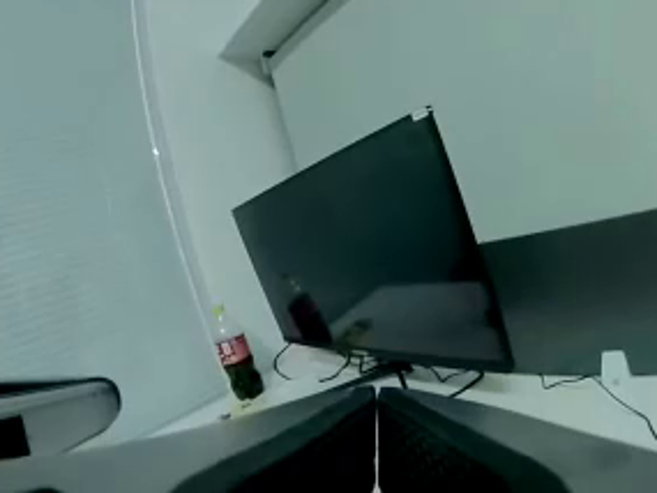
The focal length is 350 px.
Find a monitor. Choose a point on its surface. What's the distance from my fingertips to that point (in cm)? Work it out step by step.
Where the fingertips would meet: pixel (355, 389), depth ≈ 10.7 cm
Monitor: pixel (365, 256), depth ≈ 55.7 cm
Forward = object depth - fingertip depth = 55.7 - 10.7 = 45.0 cm
Right of the fingertips ≈ -1.1 cm
Down from the fingertips ≈ -0.2 cm
Distance = √(forward² + right² + down²) = √(45.0² + (-1.1)² + (-0.2)²) = 45.0 cm
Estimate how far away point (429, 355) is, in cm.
53.2
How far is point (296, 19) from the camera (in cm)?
101.3
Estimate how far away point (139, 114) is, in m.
0.92
